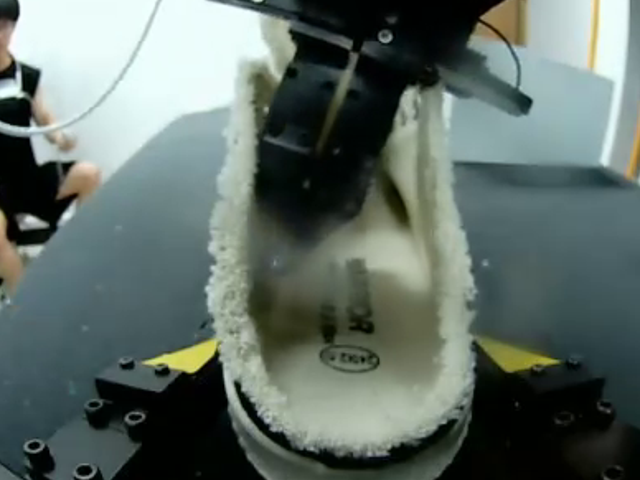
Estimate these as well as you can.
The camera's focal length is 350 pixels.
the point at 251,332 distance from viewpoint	85 mm.
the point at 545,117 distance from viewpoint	348 mm.
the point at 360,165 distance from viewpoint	121 mm.
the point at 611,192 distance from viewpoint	305 mm.
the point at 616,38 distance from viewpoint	1230 mm.
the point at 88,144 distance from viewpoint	1430 mm.
